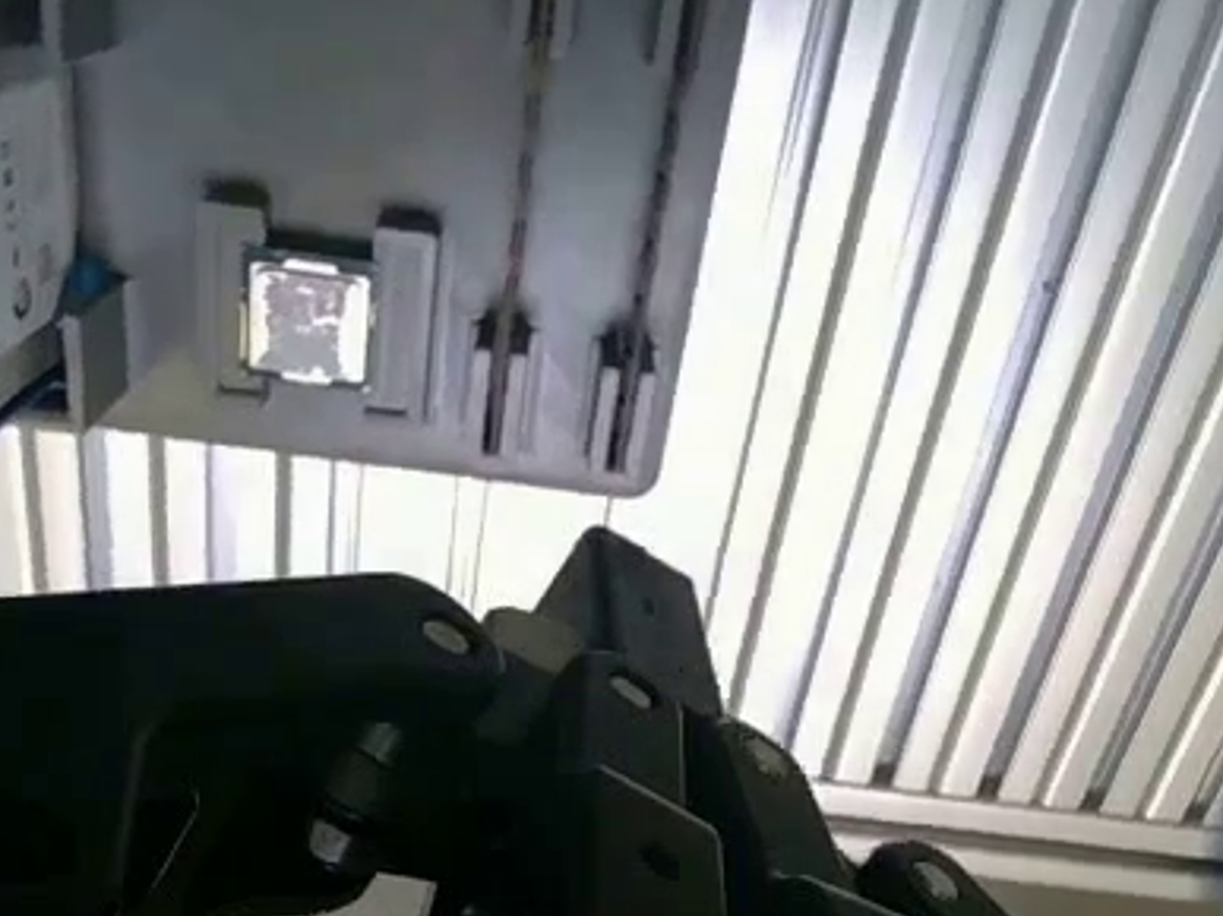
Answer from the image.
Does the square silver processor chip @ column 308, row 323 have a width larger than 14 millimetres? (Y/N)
Y
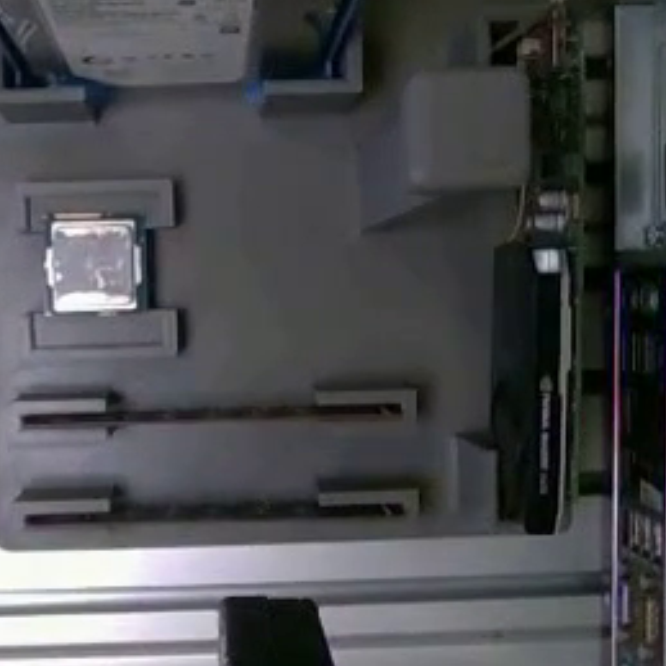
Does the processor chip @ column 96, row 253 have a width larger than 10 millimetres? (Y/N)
Y
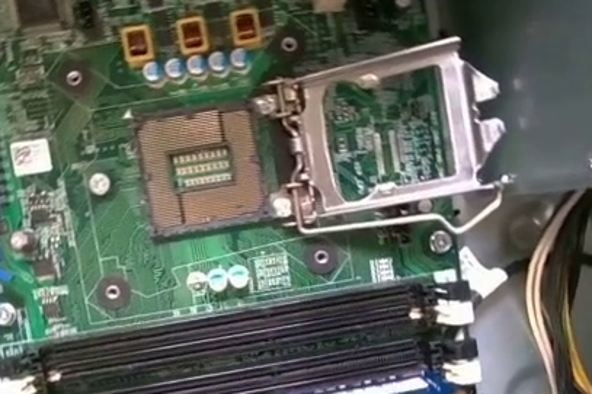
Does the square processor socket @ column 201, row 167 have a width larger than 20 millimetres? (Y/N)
Y
